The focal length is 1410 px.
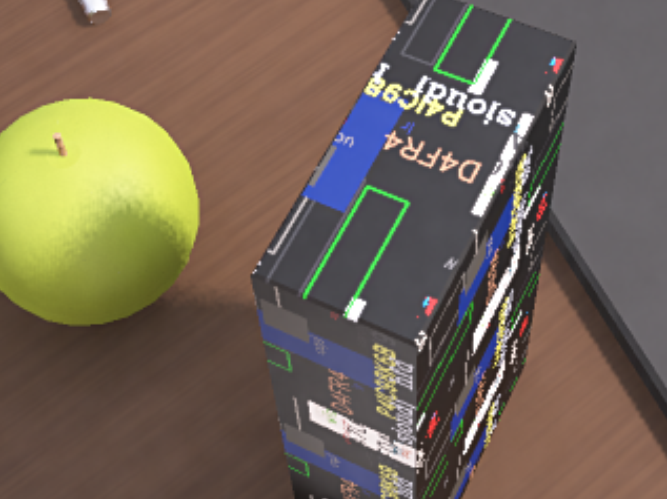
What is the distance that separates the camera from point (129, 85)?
1.770ft

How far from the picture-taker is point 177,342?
484 millimetres

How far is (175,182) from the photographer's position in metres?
0.453

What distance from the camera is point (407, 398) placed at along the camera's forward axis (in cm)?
31.1

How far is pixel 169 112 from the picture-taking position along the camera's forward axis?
0.532m

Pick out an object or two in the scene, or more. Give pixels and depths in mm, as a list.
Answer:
- box [413,281]: 293 mm

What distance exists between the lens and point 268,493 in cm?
45.6

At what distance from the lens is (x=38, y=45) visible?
1.809ft

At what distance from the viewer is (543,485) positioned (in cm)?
45.3
